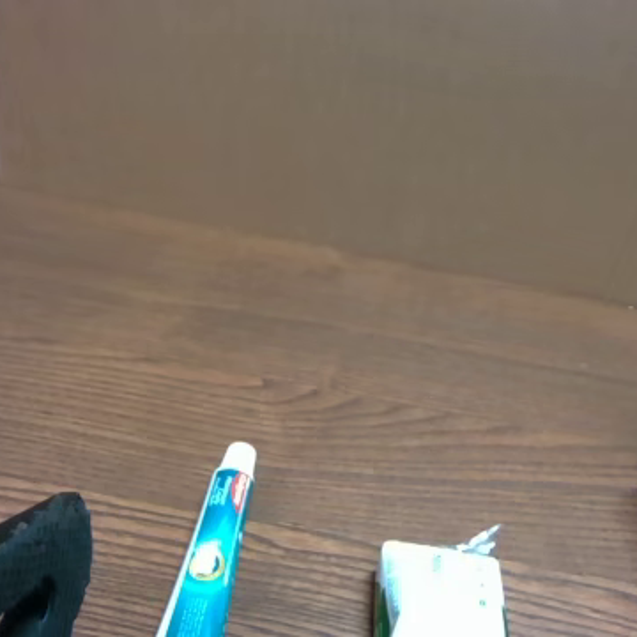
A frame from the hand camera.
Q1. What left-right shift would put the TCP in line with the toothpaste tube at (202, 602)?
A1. 71 millimeters to the left

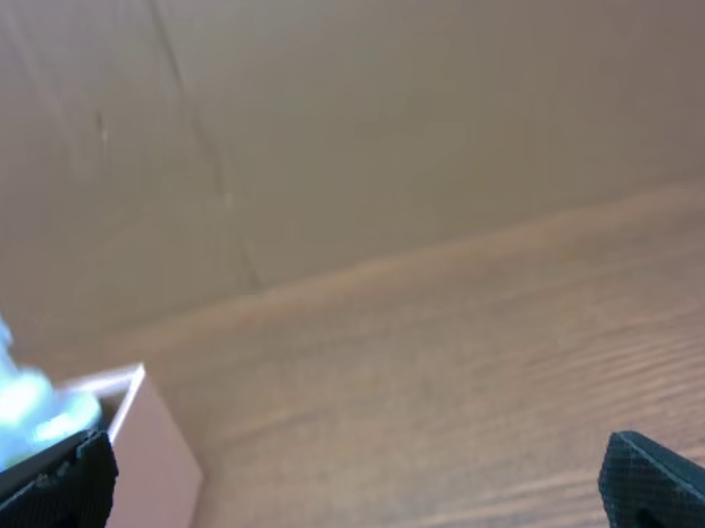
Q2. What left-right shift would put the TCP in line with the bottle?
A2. 189 millimeters to the left

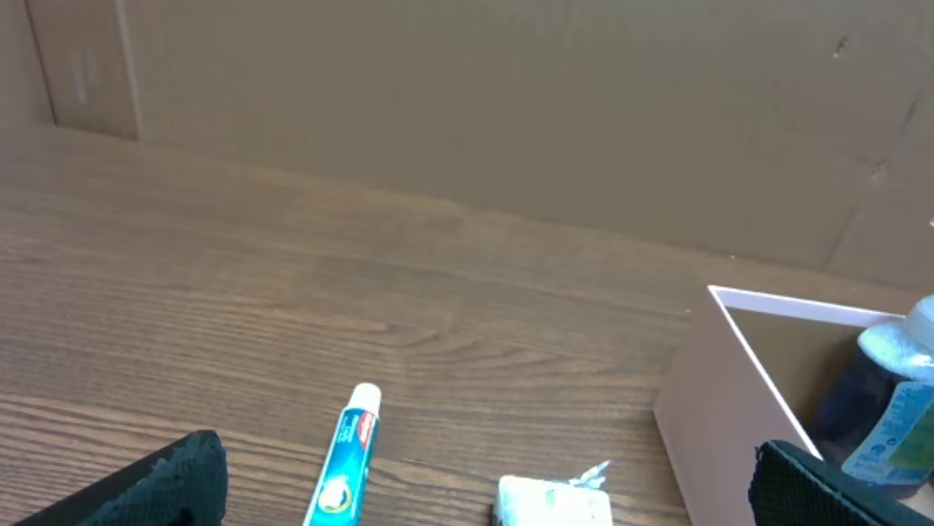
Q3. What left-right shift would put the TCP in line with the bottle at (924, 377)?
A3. 234 millimeters to the right

